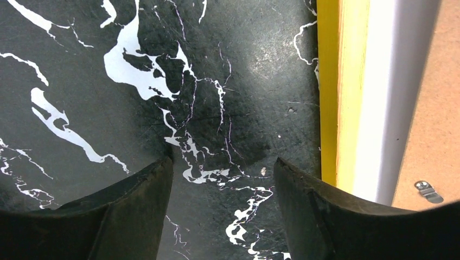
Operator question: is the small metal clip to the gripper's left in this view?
no

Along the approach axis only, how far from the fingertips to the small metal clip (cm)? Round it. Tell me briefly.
Roughly 1 centimetre ahead of the tips.

